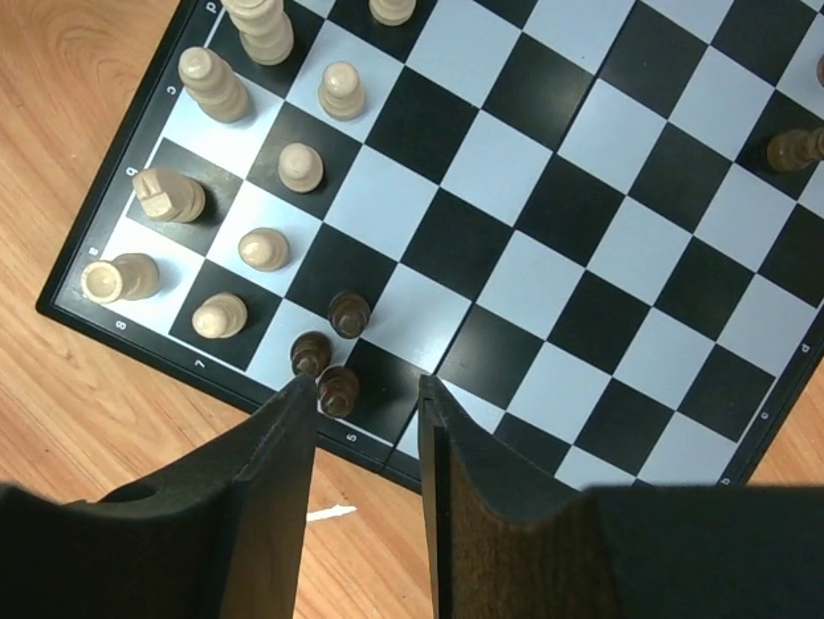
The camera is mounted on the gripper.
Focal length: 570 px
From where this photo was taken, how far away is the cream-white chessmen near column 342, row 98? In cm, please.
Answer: 18.3cm.
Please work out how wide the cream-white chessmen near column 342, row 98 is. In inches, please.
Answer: 0.6in.
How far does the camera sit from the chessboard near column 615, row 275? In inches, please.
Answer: 8.6in.
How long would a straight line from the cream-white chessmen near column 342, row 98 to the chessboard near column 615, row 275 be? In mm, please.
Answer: 121mm.
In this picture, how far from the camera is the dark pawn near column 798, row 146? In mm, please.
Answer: 205mm.
